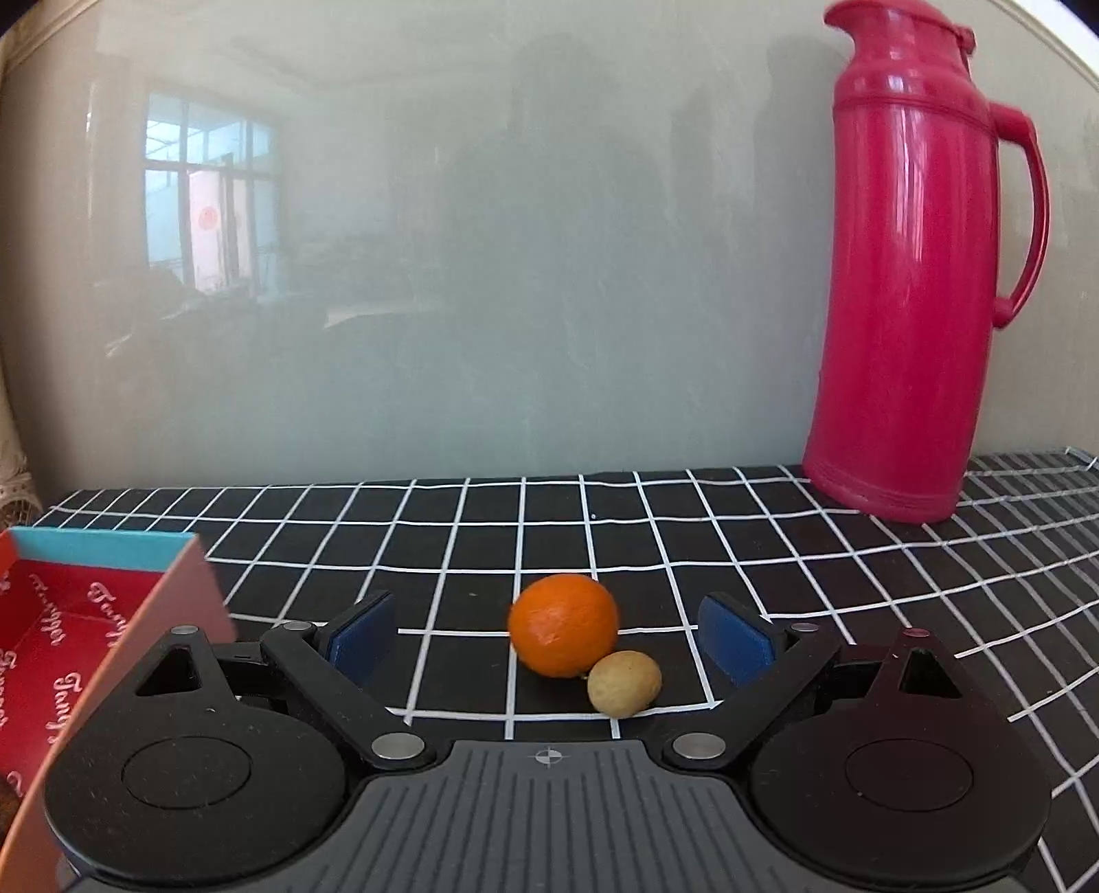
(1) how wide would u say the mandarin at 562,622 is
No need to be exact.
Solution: about 4cm
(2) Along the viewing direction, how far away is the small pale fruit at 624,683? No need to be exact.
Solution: about 16cm
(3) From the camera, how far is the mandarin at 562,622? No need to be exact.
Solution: about 18cm
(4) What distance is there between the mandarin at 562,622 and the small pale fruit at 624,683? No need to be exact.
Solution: about 3cm
